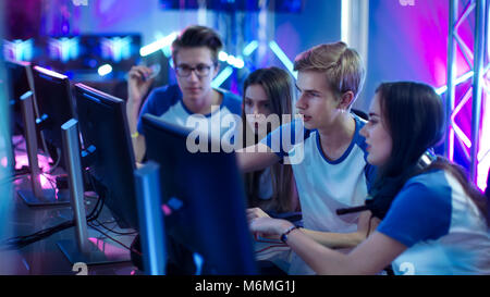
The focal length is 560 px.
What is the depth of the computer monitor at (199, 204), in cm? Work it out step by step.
Endpoints: (142, 116), (255, 273)
Real span ~ 36.8 cm
Span in pixels = sqrt((255 - 142)**2 + (273 - 116)**2) = 193 px
Distance = focal length * real span / span in pixels = 560 * 36.8 / 193 = 106.8 cm
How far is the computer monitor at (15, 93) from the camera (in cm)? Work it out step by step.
Endpoints: (16, 62), (21, 133)
Real span ~ 37.0 cm
Span in pixels = sqrt((21 - 16)**2 + (133 - 62)**2) = 71 px
Distance = focal length * real span / span in pixels = 560 * 37.0 / 71 = 291.8 cm
